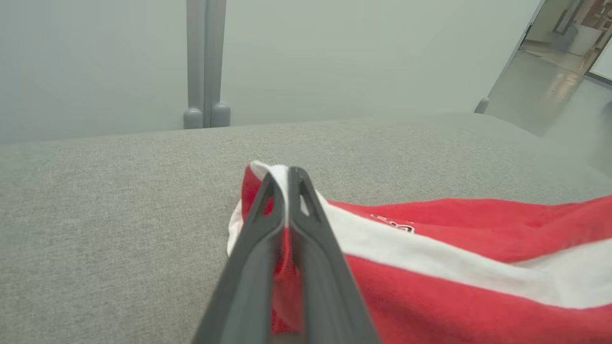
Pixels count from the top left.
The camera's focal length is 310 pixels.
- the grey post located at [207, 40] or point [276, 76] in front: The grey post located at [207, 40]
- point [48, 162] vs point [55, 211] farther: Point [48, 162]
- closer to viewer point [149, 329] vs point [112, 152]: Point [149, 329]
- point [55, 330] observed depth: 14.2 centimetres
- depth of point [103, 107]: 52.8 centimetres
